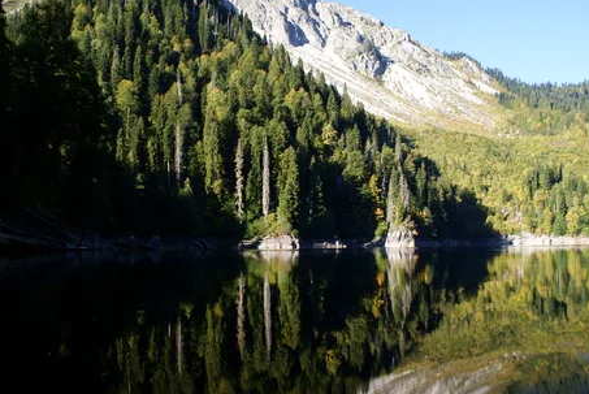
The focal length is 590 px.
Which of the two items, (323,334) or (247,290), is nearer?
(323,334)

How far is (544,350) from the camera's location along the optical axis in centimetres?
1600

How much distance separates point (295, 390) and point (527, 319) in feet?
42.0

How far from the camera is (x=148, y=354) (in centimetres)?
1383

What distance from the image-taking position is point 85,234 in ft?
180

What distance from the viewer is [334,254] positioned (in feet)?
257

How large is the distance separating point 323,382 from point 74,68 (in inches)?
1812

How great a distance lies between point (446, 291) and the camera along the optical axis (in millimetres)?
30146

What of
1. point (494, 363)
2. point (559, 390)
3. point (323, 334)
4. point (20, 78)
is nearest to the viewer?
point (559, 390)

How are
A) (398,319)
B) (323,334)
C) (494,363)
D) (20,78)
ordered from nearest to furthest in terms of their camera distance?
(494,363) → (323,334) → (398,319) → (20,78)

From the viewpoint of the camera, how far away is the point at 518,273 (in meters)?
44.3

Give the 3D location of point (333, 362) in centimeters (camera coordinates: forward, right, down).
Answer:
(1446, 96, 408)

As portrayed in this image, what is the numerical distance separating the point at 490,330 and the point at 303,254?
58192 millimetres

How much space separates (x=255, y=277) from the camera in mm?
36536

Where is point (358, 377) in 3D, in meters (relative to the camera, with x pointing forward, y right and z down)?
(13.20, 1.44, 4.08)

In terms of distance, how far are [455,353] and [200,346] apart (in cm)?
691

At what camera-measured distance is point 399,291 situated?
1183 inches

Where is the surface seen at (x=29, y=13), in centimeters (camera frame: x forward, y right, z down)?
(4920, -2226, -1538)

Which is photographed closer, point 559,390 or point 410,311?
point 559,390

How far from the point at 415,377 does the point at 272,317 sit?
7.57 meters

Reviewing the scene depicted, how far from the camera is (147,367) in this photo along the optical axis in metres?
12.6

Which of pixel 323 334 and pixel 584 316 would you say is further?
pixel 584 316

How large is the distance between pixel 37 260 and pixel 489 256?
192ft
